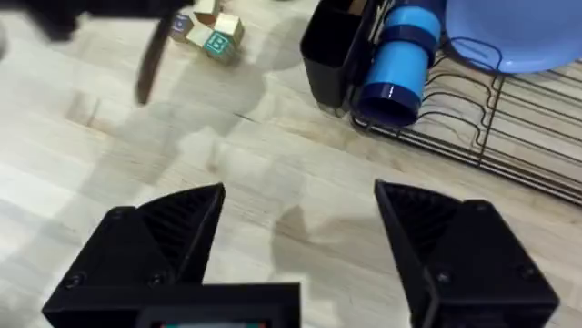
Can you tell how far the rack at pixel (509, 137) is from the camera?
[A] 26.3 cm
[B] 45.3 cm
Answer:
B
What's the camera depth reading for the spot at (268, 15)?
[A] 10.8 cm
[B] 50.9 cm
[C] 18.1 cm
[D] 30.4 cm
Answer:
B
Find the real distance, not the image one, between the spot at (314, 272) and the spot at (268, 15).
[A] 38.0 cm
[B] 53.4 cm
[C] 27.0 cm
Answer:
A
